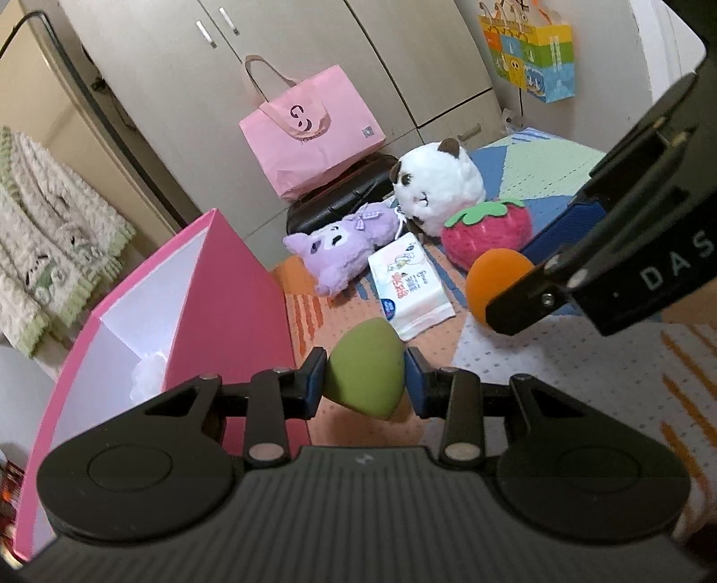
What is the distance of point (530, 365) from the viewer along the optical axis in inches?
6.08

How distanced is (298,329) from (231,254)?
81 mm

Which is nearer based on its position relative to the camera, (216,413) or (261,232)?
(216,413)

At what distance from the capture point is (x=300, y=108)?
0.763m

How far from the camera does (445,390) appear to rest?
103mm

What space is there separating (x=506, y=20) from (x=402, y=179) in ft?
2.281

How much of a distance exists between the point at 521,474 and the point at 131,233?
1.103 metres

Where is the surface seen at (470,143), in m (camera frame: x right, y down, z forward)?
(0.369, -0.458, 1.040)

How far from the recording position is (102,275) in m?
0.740

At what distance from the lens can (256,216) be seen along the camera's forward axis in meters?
0.954

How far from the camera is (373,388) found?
134 mm

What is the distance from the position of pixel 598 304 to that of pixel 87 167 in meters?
1.250

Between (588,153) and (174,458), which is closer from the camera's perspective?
(174,458)

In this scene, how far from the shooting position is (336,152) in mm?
785

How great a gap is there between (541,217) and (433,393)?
0.185 m

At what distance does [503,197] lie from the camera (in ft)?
0.879

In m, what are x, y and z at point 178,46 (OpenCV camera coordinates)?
(-0.499, -0.626, 0.641)

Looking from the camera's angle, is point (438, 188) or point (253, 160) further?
point (253, 160)

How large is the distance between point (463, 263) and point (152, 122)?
930 mm

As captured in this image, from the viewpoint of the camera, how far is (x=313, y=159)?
0.787 metres

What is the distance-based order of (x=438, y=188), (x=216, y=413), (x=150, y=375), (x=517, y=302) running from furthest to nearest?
(x=150, y=375)
(x=438, y=188)
(x=517, y=302)
(x=216, y=413)

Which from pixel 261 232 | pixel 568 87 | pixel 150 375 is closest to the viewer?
pixel 150 375

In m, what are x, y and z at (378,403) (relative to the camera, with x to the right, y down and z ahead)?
(0.007, 0.052, 0.132)
